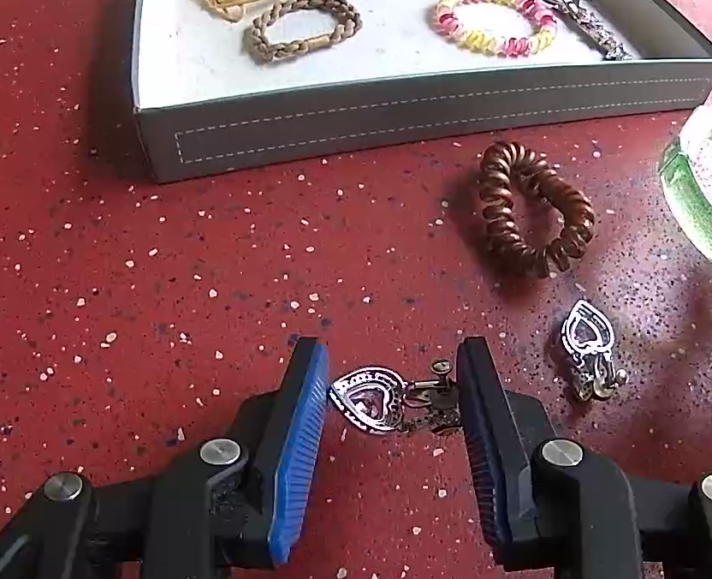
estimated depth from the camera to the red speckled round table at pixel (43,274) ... 0.168 m
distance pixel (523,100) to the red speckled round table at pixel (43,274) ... 0.201 m
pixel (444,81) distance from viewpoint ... 0.181 m
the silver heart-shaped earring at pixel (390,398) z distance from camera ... 0.133 m
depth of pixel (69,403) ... 0.146 m
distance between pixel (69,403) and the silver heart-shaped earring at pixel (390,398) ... 0.099 m
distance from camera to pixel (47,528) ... 0.064 m
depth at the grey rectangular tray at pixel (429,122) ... 0.199 m
